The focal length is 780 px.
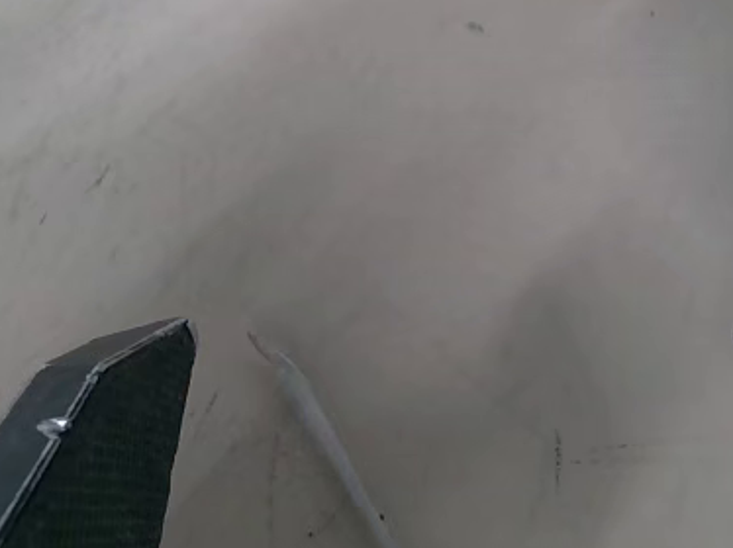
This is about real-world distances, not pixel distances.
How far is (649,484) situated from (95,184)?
132 millimetres

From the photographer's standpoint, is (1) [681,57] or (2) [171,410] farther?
(1) [681,57]

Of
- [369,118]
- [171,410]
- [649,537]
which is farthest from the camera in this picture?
[369,118]

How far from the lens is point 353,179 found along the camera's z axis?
0.577 ft

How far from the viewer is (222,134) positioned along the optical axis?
184 mm

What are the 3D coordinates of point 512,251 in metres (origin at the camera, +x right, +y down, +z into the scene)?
(0.031, -0.005, 0.163)

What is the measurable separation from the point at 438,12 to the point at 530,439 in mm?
121

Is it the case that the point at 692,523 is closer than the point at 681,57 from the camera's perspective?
Yes

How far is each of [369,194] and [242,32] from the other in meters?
0.064

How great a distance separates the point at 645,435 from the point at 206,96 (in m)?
0.127

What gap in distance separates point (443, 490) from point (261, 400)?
0.124 feet

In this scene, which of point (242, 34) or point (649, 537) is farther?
point (242, 34)

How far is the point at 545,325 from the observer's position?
153mm

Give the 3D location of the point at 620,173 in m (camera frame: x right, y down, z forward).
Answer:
(0.058, -0.023, 0.173)

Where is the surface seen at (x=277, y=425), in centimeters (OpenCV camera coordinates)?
(-1.6, 2.8, 14.4)

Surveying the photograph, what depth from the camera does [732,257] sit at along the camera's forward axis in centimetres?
15.9

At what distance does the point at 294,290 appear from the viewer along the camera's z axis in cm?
16.0

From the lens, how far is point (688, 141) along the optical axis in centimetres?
17.7

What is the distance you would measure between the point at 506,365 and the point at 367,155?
0.200 feet

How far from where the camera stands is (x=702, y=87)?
0.187 meters

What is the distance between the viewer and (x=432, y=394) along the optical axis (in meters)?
0.146

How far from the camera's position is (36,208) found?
173 mm

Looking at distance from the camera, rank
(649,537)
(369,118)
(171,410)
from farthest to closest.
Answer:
(369,118) > (649,537) > (171,410)
